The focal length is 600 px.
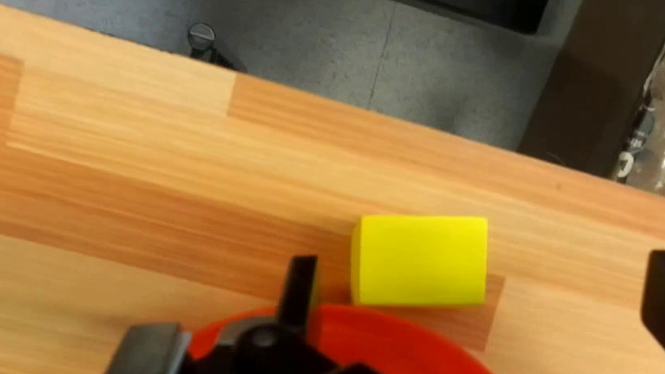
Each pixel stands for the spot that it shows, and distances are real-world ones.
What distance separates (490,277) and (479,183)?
37 mm

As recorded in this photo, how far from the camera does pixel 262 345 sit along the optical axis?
11.1 centimetres

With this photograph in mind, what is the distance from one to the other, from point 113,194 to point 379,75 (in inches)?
23.62

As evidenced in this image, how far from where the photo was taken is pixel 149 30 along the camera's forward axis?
77.4 centimetres

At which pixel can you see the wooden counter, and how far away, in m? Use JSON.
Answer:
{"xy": [130, 224], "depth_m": 0.221}

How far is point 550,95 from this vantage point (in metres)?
0.734

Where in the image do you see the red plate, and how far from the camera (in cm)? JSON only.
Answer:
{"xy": [396, 356], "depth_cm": 22.1}

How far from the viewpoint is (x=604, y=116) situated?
0.493 m

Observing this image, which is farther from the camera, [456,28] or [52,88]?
[456,28]

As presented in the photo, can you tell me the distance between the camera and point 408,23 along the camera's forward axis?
779 millimetres

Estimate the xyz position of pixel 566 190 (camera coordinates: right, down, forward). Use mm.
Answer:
(91, 1, 225)

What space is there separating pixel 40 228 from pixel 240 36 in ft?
1.945

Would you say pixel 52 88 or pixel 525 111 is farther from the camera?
pixel 525 111

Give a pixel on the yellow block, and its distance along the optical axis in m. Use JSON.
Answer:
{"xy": [423, 261], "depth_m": 0.189}

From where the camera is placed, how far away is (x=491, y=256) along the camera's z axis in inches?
8.90

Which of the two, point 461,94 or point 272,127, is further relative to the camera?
point 461,94

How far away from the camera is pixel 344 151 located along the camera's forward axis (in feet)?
0.728

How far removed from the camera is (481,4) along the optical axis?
759mm

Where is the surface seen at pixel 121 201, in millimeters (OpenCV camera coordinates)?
(-74, 5, 221)

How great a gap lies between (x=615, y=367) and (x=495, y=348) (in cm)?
5.1
